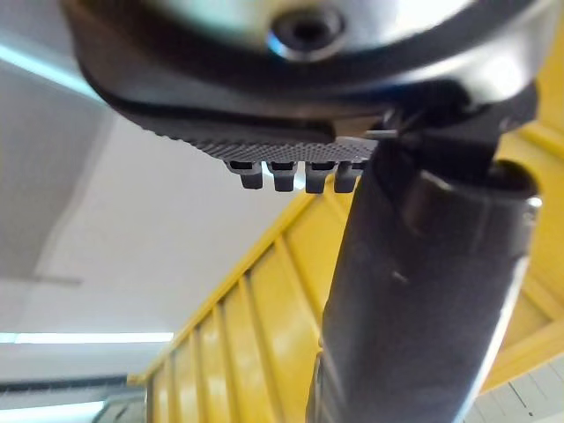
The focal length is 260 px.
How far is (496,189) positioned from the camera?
4.7 cm

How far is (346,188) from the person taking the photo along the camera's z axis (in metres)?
0.135

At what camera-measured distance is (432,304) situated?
53 mm

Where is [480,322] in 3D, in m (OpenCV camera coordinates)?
(0.037, 0.019, 0.052)

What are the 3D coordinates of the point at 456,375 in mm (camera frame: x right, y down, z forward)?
(36, 33, 57)

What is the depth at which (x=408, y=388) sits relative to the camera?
0.061 metres

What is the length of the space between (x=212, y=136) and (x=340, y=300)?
52mm

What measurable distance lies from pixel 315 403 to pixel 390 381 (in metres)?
0.041

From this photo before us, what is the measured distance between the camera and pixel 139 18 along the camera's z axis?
4.2 cm

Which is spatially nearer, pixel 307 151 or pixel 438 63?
pixel 438 63

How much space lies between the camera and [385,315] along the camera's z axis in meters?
0.058

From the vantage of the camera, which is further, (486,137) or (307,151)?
(307,151)

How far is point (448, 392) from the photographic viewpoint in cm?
5.9

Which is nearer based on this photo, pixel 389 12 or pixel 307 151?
pixel 389 12

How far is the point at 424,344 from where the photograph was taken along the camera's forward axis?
0.056 meters

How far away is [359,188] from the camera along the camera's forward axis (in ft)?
0.210

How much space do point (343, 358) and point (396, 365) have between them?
1.4 cm

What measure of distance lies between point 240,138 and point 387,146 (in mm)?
35

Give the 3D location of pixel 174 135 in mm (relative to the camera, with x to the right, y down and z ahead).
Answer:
(-27, -21, 60)
